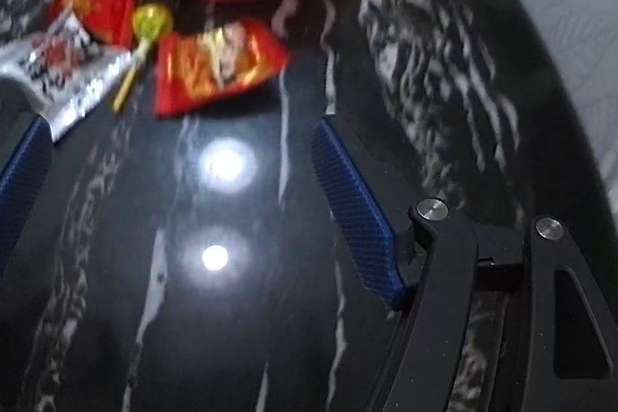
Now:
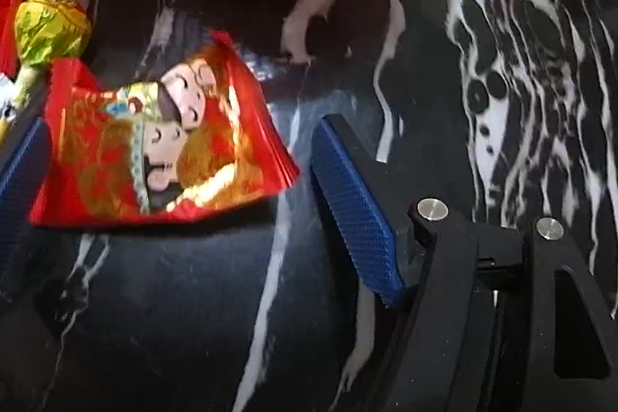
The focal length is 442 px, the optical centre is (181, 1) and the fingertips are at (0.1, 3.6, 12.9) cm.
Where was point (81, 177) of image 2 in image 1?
[187, 78]
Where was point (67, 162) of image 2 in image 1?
[178, 75]
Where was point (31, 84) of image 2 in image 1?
[147, 49]
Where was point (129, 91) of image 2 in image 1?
[208, 36]
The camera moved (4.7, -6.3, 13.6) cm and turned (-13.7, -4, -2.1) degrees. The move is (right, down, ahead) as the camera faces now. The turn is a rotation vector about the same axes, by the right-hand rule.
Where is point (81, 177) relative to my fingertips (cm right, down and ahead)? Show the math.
Same point in image 1: (187, 78)
Lens distortion: large, but it mostly cancels out here
With the camera's turn undone = (187, 78) rotated by (13.7, 4, 2.1) degrees = (217, -28)
Shift in y = -28 - 177 = -205 px
Pixels from centre = -28 - 1 = -29 px
Depth = (focal length * move down - pixels from centre * move ahead) / shift = (442 * (-6.3) - (-29) * 13.6) / (-205) = (-2784.6 - (-394.4)) / (-205) = -2390.2 / (-205) = 11.7 cm
Right of the camera: about -2.9 cm
Down from the camera: about 5.0 cm
From the fingertips = (right, down, depth) - fingertips = (-2.9, 5.0, 11.7) - (0.1, 3.6, 12.9) = (-3.0, 1.4, -1.2) cm
Would the fingertips close on that exact spot? maybe
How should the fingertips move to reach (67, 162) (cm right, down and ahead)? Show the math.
Same point in image 1: (178, 75)
Lens distortion: large, but it mostly cancels out here
With the camera's turn undone = (178, 75) rotated by (13.7, 4, 2.1) degrees = (208, -31)
Shift in y = -31 - 162 = -193 px
Pixels from centre = -31 - 1 = -32 px
Depth = (focal length * move down - pixels from centre * move ahead) / shift = (442 * (-6.3) - (-32) * 13.6) / (-193) = (-2784.6 - (-435.2)) / (-193) = -2349.4 / (-193) = 12.2 cm
Right of the camera: about -3.4 cm
Down from the camera: about 4.8 cm
From the fingertips = (right, down, depth) - fingertips = (-3.4, 4.8, 12.2) - (0.1, 3.6, 12.9) = (-3.5, 1.2, -0.7) cm
Would the fingertips close on that exact spot? maybe
